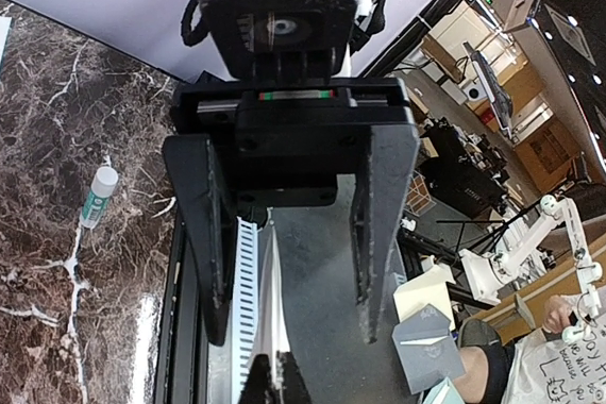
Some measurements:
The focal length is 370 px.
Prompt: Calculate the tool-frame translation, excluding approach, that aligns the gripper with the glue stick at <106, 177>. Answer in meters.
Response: left by 0.160 m; down by 0.052 m

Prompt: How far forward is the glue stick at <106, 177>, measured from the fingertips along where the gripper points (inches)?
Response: about 9.5 in

